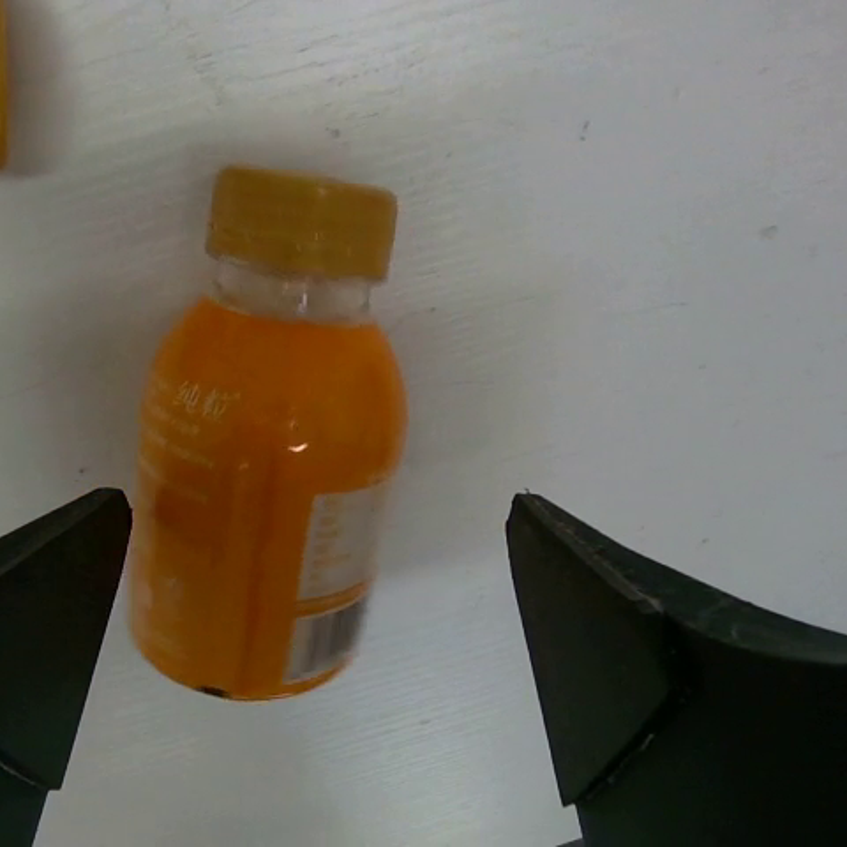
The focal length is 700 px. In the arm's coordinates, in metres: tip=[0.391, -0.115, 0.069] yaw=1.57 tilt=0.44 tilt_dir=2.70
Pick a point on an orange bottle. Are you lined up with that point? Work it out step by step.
Orange bottle: pixel (276, 406)
Going straight down, the gripper lands at: (314, 508)
Error right in the picture ≈ -0.007 m
Error up in the picture ≈ 0.026 m
Picture right, in the arm's axes = (cos(yaw), sin(yaw)) = (cos(1.57), sin(1.57)) = (0.001, 1.000)
Picture up, in the arm's axes = (-sin(yaw), cos(yaw)) = (-1.000, 0.001)
Move = error right * picture right + error up * picture up = -0.007 * (0.001, 1.000) + 0.026 * (-1.000, 0.001) = (-0.026, -0.007) m
Goal = tip + move = (0.391, -0.115) + (-0.026, -0.007) = (0.365, -0.122) m
Length of the move = sqrt((-0.026)^2 + (-0.007)^2) = 0.027 m
Lined up (within 0.02 m)? 0.027 >= 0.02, so no
